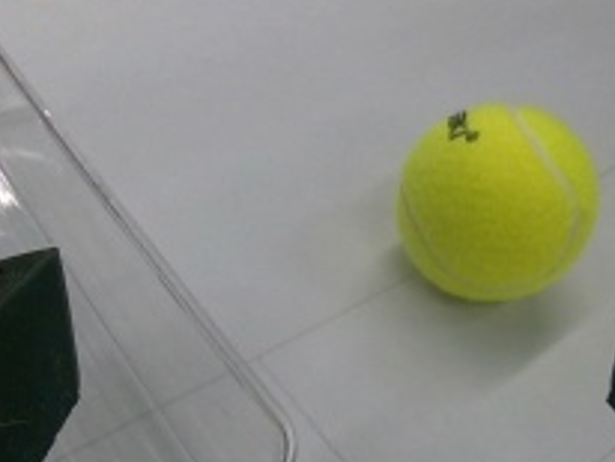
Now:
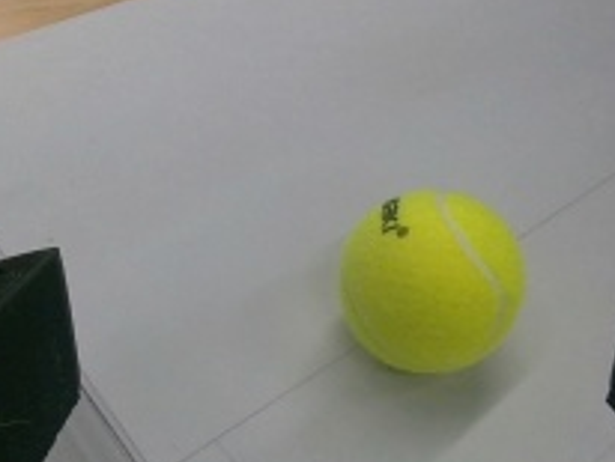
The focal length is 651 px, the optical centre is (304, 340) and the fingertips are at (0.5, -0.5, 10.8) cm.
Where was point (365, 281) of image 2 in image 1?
[429, 189]
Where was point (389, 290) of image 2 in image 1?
[455, 196]
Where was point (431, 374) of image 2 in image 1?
[492, 301]
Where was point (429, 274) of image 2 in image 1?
[500, 178]
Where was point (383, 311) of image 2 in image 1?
[448, 220]
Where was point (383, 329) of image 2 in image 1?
[446, 242]
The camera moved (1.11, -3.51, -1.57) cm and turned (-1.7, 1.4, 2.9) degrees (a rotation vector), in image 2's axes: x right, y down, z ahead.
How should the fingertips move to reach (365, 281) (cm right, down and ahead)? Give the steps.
Same point in image 1: (429, 189)
Lens distortion: small
Without the rotation = (429, 189) rotated by (1.7, -1.4, -2.9) degrees = (405, 163)
Shift in y = 163 - 281 = -118 px
Pixels from centre = 163 - 340 = -177 px
Depth = (focal length × move down - pixels from centre × move ahead) / shift = (651 × (-3.51) - (-177) × (-1.57)) / (-118) = (-2285.01 - 277.89) / (-118) = -2562.9 / (-118) = 21.7 cm
Right of the camera = (x - centre x) × depth / focal length = (365 - 304) × 21.7 / 651 = 2.0 cm
Down from the camera = (y - centre y) × depth / focal length = (281 - 340) × 21.7 / 651 = -2.0 cm
From the fingertips = (right, down, depth) - fingertips = (2.0, -2.0, 21.7) - (0.5, -0.5, 10.8) = (1.5, -1.5, 10.9) cm
Between the fingers? no
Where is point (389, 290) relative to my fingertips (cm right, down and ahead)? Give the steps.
Same point in image 1: (455, 196)
Lens distortion: small
Without the rotation = (455, 196) rotated by (1.7, -1.4, -2.9) degrees = (431, 169)
Shift in y = 169 - 290 = -121 px
Pixels from centre = 169 - 340 = -171 px
Depth = (focal length × move down - pixels from centre × move ahead) / shift = (651 × (-3.51) - (-171) × (-1.57)) / (-121) = (-2285.01 - 268.47) / (-121) = -2553.48 / (-121) = 21.1 cm
Right of the camera = (x - centre x) × depth / focal length = (389 - 304) × 21.1 / 651 = 2.8 cm
Down from the camera = (y - centre y) × depth / focal length = (290 - 340) × 21.1 / 651 = -1.6 cm
From the fingertips = (right, down, depth) - fingertips = (2.8, -1.6, 21.1) - (0.5, -0.5, 10.8) = (2.3, -1.1, 10.3) cm
Between the fingers? no
